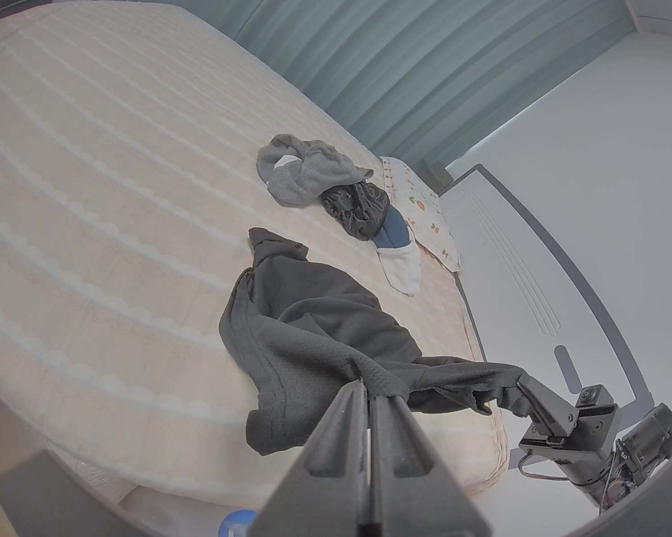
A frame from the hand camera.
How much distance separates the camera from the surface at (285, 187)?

43.9 centimetres

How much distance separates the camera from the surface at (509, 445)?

45.3 centimetres

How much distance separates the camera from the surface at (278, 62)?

118.0 centimetres

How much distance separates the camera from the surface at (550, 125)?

86.7 centimetres

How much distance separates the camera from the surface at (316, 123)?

89.3 centimetres

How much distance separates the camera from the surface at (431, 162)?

156.2 centimetres

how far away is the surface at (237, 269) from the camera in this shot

31.7 centimetres

